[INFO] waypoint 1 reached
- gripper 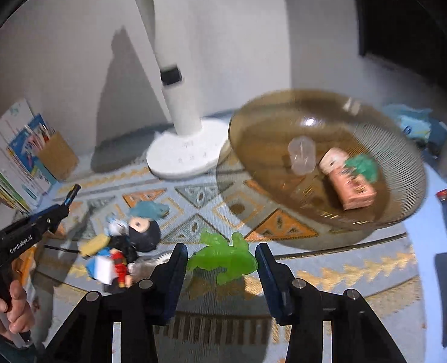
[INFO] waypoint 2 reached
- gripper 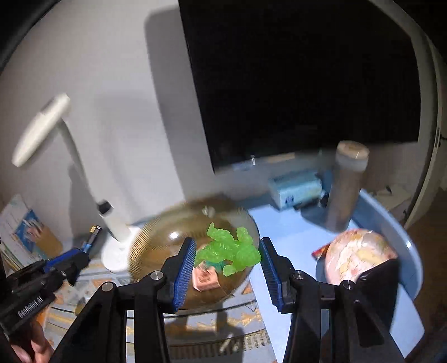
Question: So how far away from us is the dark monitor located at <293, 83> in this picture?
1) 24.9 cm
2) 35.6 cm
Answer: 1

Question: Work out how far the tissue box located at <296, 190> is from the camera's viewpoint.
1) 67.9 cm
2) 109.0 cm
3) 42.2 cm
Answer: 3

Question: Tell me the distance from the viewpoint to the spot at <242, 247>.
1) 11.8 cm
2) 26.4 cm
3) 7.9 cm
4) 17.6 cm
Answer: 1

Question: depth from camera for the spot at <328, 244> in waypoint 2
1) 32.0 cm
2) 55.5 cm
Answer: 1

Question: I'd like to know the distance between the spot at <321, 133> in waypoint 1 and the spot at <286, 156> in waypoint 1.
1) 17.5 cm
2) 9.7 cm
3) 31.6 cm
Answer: 2

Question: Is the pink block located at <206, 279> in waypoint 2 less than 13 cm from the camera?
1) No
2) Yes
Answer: 1

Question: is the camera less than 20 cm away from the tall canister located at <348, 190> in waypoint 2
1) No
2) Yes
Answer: 1

